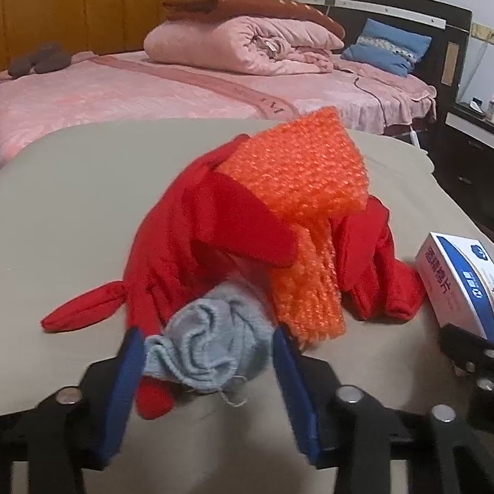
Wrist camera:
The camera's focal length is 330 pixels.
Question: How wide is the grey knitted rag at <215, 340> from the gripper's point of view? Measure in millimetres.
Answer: Maybe 37 mm.

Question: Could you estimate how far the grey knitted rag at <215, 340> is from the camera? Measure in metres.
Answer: It's about 0.128 m away.

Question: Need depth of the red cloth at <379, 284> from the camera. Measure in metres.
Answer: Its depth is about 0.181 m.

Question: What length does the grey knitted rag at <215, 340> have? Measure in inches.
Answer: I'd say 2.1 in.

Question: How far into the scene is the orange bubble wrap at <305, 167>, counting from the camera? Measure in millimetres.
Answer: 151 mm or so.

